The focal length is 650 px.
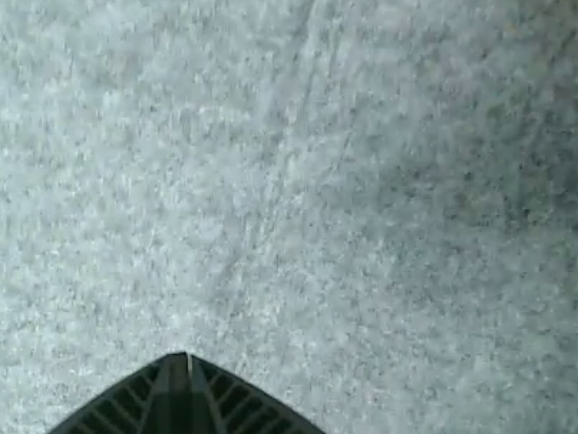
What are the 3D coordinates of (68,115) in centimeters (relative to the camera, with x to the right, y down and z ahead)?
(-7.9, -3.7, 22.9)

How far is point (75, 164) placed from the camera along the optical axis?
230mm

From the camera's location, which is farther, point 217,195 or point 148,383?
point 217,195

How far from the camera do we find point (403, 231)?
22.6cm

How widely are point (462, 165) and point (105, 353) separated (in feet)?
0.47

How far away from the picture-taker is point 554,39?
0.22 metres

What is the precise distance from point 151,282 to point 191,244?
0.81 inches

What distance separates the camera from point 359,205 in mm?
226

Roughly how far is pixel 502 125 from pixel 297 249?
0.08 metres

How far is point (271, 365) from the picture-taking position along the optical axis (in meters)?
0.23

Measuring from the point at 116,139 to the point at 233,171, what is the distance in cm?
4.3

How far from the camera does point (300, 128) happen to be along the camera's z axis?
226 millimetres

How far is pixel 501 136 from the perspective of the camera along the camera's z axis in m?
0.22

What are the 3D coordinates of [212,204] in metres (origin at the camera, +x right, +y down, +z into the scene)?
(-0.027, -0.005, 0.228)

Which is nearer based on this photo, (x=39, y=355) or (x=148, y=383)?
(x=148, y=383)

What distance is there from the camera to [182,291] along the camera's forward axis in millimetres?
230

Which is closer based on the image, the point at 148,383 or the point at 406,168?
the point at 148,383

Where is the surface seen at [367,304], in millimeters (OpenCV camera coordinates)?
(27, 30, 227)

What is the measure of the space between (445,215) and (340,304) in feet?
0.15

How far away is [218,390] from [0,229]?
0.15 meters

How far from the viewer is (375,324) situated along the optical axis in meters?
0.23
